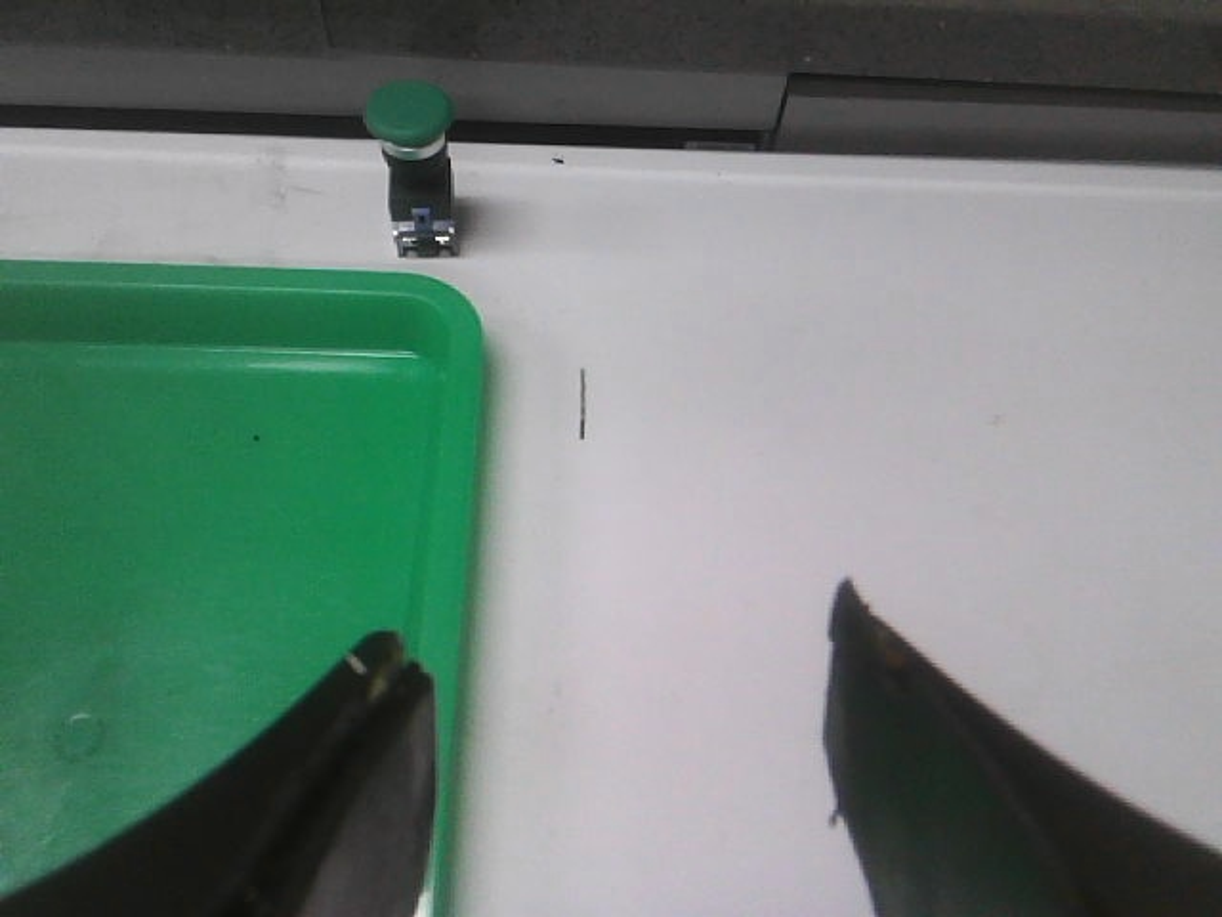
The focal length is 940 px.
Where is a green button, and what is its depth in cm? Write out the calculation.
Location: (409, 113)
Endpoints: (365, 113), (451, 113)
Apparent span = 451 - 365 = 86 px
True span: about 3.6 cm
Depth = focal length * true span / apparent span = 940 * 3.6 / 86 = 39.3 cm
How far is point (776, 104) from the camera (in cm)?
49.6
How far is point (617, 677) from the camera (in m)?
0.351
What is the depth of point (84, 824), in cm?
31.3
